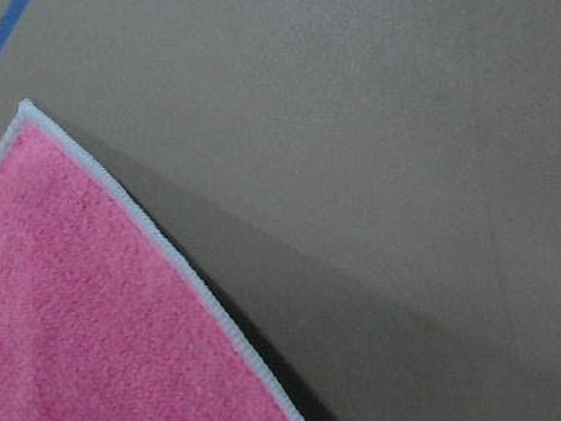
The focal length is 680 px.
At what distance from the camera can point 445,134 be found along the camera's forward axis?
207 millimetres

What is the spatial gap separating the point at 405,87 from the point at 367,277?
0.06 m

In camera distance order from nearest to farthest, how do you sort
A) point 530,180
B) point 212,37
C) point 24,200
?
point 530,180
point 212,37
point 24,200

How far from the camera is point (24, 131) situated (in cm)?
28.8

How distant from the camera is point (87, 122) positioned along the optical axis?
10.81 inches

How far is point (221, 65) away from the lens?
24.9cm

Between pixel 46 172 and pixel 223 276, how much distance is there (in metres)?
0.09

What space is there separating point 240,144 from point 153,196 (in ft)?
0.13

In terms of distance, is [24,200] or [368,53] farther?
[24,200]

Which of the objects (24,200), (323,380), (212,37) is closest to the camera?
(323,380)

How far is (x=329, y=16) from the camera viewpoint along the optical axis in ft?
0.76

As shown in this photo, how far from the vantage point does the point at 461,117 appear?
20.6 centimetres

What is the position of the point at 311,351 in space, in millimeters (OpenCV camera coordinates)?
(10, 45, 219)

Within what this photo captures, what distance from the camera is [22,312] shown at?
0.897 ft

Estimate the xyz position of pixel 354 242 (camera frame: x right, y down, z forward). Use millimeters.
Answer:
(24, 10, 217)

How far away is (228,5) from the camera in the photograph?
0.822ft

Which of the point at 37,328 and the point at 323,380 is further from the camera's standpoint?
the point at 37,328

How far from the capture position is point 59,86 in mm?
284

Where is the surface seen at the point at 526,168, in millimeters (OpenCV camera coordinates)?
(72, -12, 195)

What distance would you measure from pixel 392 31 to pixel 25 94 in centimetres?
16.1

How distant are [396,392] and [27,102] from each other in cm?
19.3

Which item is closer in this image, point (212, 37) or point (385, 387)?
point (385, 387)

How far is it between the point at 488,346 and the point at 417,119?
73 millimetres
